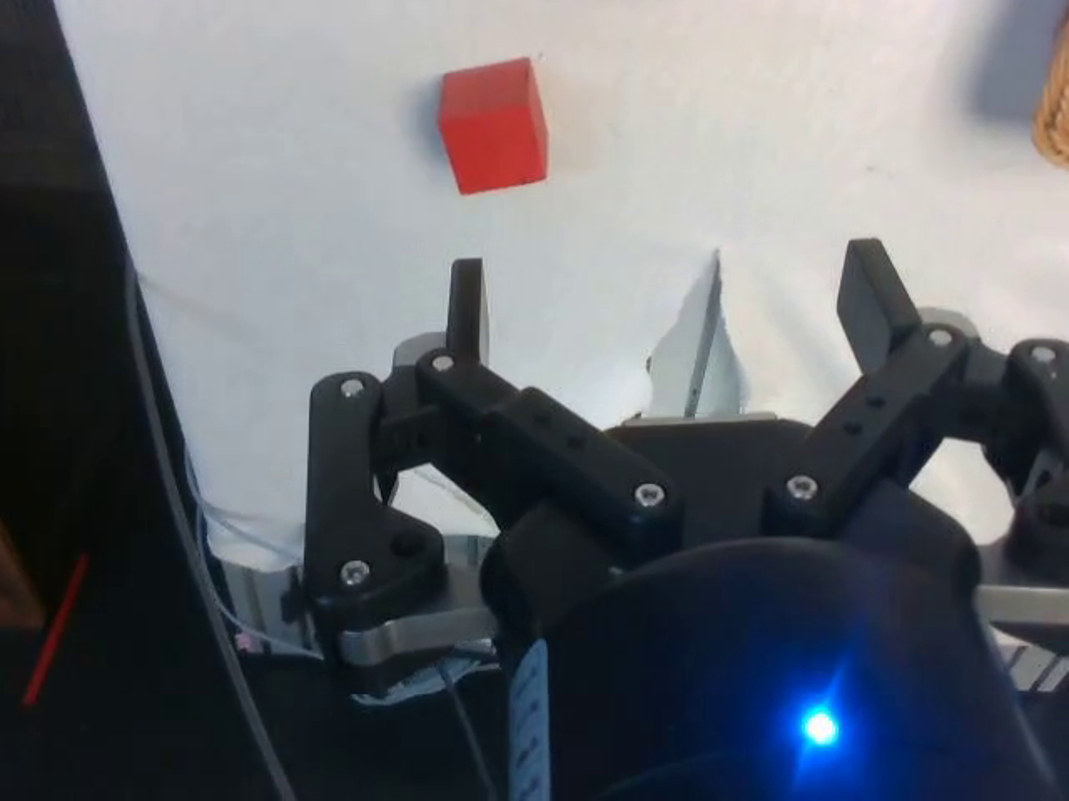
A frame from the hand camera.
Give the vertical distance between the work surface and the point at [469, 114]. 2.2 inches
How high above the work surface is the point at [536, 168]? 2.1 inches
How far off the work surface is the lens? 21.0 inches
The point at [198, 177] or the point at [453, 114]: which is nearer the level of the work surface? The point at [198, 177]
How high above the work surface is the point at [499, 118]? 2.2 inches
